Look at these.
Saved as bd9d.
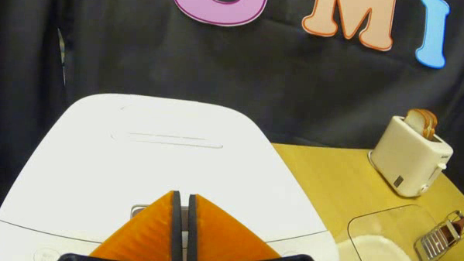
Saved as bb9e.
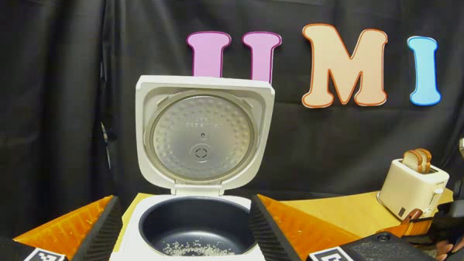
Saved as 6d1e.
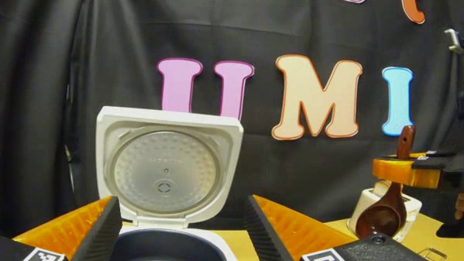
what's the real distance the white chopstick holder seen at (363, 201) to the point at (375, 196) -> about 4.5 cm
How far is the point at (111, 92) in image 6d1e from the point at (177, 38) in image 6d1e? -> about 30.8 cm
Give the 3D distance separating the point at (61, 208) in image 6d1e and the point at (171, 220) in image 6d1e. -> about 54.4 cm
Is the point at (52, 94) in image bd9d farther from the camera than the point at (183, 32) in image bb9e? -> nope
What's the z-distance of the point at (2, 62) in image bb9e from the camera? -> about 34.0 cm
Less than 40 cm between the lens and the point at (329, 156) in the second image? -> nope
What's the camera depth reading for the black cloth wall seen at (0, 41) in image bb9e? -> about 31.7 cm
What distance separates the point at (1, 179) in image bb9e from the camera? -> about 36.6 cm
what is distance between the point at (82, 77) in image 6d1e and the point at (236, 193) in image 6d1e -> about 67.9 cm
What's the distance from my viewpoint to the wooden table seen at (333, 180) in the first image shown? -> about 56.3 cm
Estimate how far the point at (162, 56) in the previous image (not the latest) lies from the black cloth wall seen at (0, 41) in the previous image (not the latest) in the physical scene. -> about 55.0 cm
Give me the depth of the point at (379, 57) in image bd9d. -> about 68.8 cm
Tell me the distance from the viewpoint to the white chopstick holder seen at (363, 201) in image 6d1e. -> about 67.8 cm
